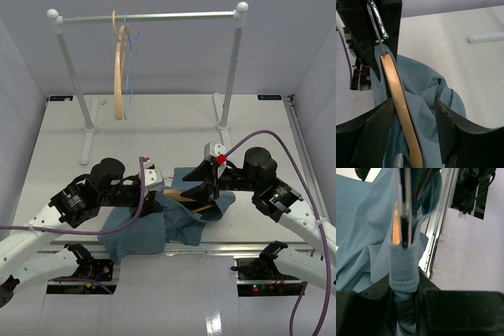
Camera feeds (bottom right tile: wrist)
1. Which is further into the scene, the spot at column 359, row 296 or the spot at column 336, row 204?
The spot at column 336, row 204
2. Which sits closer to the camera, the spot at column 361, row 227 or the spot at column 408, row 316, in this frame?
The spot at column 408, row 316
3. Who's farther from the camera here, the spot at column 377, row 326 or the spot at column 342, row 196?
The spot at column 342, row 196
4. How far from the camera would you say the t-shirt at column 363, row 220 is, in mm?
About 361 mm
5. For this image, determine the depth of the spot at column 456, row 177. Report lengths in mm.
About 455 mm
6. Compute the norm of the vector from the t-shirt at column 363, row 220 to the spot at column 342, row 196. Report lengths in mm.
About 102 mm
